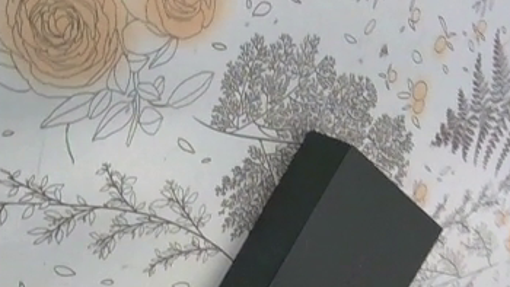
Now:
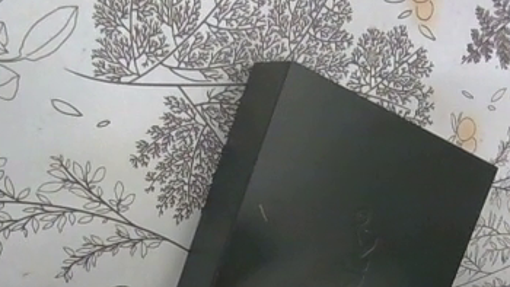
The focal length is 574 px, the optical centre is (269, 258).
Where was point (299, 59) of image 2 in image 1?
[337, 130]
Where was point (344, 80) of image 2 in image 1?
[360, 149]
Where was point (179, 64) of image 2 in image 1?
[265, 124]
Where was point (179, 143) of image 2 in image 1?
[249, 181]
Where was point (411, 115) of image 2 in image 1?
[392, 179]
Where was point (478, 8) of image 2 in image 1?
[449, 109]
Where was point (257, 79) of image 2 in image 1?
[312, 144]
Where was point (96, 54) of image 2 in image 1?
[216, 109]
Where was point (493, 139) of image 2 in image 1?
[434, 200]
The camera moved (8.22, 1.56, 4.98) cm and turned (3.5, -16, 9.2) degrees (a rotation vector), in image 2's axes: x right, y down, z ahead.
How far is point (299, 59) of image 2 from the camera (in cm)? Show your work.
Match in image 1: (337, 130)
Lens distortion: small
With the camera's turn undone = (337, 130) rotated by (-3.5, 16, -9.2) degrees = (486, 136)
Parallax in x = 486 - 299 = 187 px
Pixels from centre = 486 - 269 = 217 px
Depth = (focal length * move right - pixels from centre * move ahead) / parallax = (574 * 8.22 - 217 * 4.98) / 187 = (4718.28 - 1080.66) / 187 = 3637.62 / 187 = 19.5 cm
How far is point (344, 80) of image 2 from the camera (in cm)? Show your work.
Match in image 1: (360, 149)
Lens distortion: small
With the camera's turn undone = (360, 149) rotated by (-3.5, 16, -9.2) degrees = (516, 150)
Parallax in x = 516 - 344 = 172 px
Pixels from centre = 516 - 269 = 247 px
Depth = (focal length * move right - pixels from centre * move ahead) / parallax = (574 * 8.22 - 247 * 4.98) / 172 = (4718.28 - 1230.06) / 172 = 3488.22 / 172 = 20.3 cm
